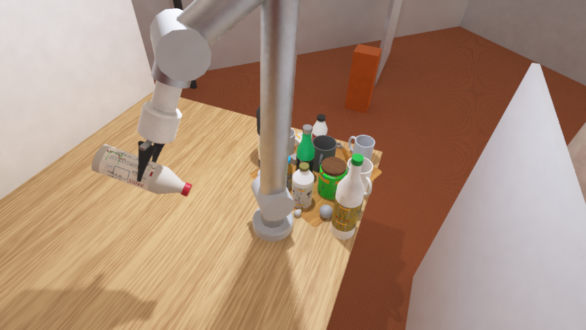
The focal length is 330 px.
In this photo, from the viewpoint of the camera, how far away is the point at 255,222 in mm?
1003

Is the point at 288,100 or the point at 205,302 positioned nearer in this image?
the point at 288,100

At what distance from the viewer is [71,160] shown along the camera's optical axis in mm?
1228

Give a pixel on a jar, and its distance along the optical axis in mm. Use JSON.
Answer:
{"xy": [330, 177], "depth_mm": 1052}

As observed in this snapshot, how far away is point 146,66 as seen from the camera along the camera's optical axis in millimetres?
1513

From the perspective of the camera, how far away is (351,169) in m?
0.85

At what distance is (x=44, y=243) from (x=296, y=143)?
879 millimetres

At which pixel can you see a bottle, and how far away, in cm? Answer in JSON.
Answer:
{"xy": [348, 201], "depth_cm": 89.3}

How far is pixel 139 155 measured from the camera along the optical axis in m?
0.67

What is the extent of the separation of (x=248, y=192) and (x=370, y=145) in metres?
0.48

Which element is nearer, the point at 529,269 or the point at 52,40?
the point at 529,269

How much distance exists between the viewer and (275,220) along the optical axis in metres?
0.94

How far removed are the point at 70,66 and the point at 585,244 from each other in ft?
4.84

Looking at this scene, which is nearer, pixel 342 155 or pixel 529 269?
pixel 529 269

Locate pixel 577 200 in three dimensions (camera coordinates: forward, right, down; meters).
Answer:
(0.559, 0.480, 0.059)

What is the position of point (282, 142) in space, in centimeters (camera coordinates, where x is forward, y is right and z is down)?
(77.8, -2.5, -5.3)

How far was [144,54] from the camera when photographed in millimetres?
1481

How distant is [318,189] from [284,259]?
27.9cm

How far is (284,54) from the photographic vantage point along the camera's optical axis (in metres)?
0.63
